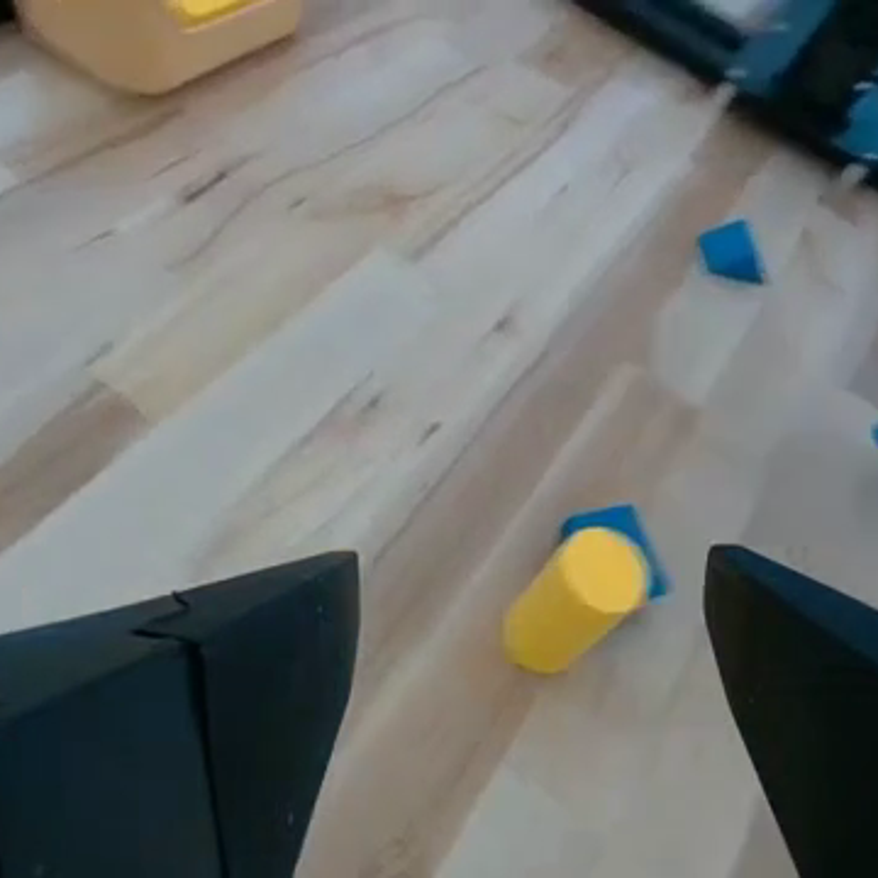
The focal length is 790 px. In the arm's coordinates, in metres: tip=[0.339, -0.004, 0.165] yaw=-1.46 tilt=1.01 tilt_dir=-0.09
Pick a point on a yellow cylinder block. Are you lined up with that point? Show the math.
Yellow cylinder block: at (571, 606)
Spot straight below the gripper: (321, 824)
Gap right in the picture: about 0.065 m
Gap up in the picture: about 0.059 m
Picture right, in the arm's axes = (cos(yaw), sin(yaw)) = (cos(-1.46), sin(-1.46)) = (0.111, -0.994)
Picture up, in the arm's axes = (-sin(yaw), cos(yaw)) = (0.994, 0.111)
Move = gap right * picture right + gap up * picture up = 0.065 * (0.111, -0.994) + 0.059 * (0.994, 0.111) = (0.066, -0.058) m
Goal = tip + move = (0.339, -0.004) + (0.066, -0.058) = (0.405, -0.062) m
Length of the move = sqrt(0.066^2 + (-0.058)^2) = 0.088 m
Lined up (within 0.02 m)? 0.088 >= 0.02, so no
